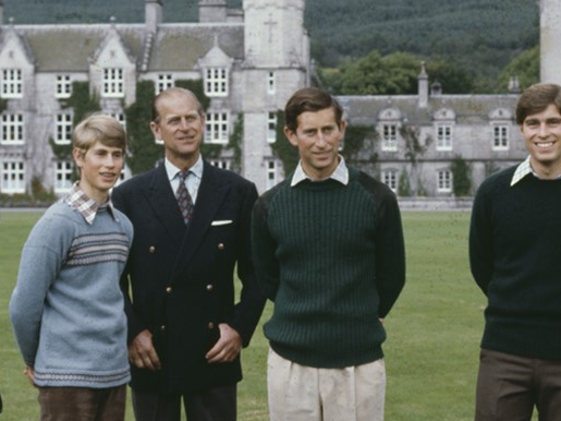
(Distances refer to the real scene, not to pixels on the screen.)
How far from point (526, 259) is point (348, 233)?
0.79 meters

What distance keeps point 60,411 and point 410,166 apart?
238ft

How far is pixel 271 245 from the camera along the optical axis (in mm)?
6336

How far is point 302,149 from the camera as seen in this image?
6.13 metres

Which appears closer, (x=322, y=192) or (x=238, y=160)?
(x=322, y=192)

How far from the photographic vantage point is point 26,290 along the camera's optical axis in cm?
588

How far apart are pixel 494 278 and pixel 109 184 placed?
1.78m

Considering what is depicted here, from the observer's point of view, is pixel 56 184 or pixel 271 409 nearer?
pixel 271 409

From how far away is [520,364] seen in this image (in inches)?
243

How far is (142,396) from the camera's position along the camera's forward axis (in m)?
6.68

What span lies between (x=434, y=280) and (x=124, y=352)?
17105 mm

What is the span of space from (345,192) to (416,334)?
33.1 ft

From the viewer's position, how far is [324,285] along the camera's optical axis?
6.14m

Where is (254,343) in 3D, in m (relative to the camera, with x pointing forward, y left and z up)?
(15.94, 0.29, -1.49)

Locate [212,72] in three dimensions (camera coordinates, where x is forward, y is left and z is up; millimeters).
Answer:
(74756, 3541, 7211)

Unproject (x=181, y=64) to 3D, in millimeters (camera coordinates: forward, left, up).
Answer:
(75215, 5227, 7655)

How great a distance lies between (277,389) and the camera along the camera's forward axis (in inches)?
244

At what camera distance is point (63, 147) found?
74497 mm

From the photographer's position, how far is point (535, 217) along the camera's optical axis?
6.16 metres

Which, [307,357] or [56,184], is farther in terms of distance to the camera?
[56,184]

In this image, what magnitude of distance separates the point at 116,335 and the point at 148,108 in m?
67.4
